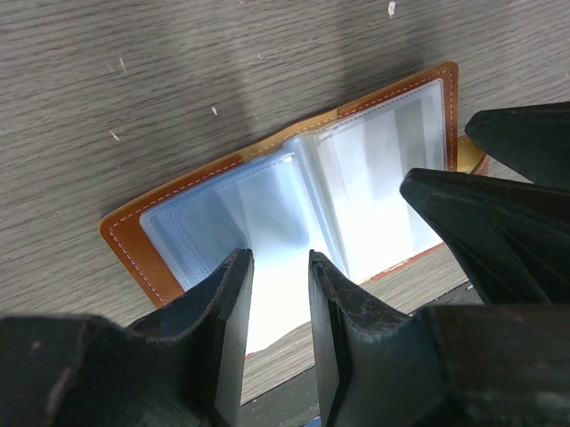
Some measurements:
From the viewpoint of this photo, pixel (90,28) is 10.0 cm away.
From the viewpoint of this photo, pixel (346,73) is 14.0 cm away.
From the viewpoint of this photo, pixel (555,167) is 13.1 cm away.
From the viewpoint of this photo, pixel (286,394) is 22.5 cm away.
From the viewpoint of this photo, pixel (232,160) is 13.4 cm away.
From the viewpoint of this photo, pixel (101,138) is 11.4 cm away.
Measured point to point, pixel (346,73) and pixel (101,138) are 9.4 cm apart.
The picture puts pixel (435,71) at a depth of 14.8 cm.
